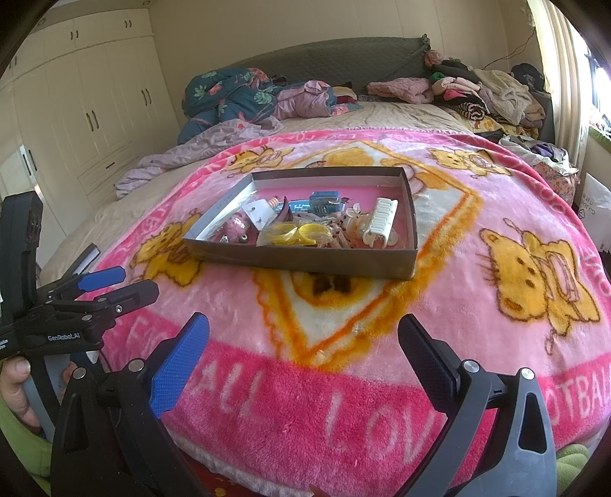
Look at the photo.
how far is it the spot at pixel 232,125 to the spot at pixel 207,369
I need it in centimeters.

112.8 cm

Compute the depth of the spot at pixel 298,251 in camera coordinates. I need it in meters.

The spot at pixel 298,251 sits about 0.244 m away.

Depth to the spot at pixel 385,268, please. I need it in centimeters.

23.1 cm.

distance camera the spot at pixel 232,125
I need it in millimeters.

I'd estimate 1012 mm.

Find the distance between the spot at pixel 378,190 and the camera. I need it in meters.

It's 0.382 m away.

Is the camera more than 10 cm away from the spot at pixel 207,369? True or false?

true

